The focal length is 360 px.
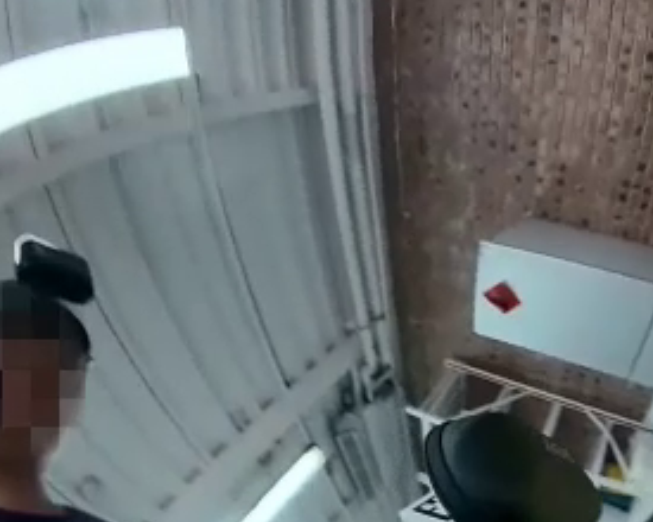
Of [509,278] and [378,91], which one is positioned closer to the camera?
[509,278]

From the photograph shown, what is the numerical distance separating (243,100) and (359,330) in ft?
5.240

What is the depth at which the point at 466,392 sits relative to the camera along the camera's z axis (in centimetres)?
254.6

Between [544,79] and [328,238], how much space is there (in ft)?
5.509

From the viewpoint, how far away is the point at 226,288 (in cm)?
225.5

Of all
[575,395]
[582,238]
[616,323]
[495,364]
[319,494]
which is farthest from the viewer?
[319,494]

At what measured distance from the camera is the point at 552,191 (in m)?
1.682

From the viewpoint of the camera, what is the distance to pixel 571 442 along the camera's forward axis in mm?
1985

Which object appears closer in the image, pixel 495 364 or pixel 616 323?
pixel 616 323

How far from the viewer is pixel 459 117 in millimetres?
1952

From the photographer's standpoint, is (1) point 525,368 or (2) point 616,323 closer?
(2) point 616,323

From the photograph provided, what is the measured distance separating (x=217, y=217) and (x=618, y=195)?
6.871 feet

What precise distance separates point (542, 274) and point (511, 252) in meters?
0.164

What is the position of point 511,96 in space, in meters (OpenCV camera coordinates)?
(0.859, -0.907, 1.702)

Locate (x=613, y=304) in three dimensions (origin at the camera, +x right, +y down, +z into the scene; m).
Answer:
(1.125, 0.119, 1.129)

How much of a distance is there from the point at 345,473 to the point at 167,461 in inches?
62.84

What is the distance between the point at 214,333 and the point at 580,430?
8.381 ft

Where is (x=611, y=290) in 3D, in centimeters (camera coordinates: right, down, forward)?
(109.7, 5.9, 112.5)

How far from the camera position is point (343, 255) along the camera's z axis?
8.741 feet

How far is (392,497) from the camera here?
3.261m

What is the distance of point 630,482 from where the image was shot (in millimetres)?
1278

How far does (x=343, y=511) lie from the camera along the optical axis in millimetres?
2931

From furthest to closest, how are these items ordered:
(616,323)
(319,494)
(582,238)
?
(319,494), (582,238), (616,323)
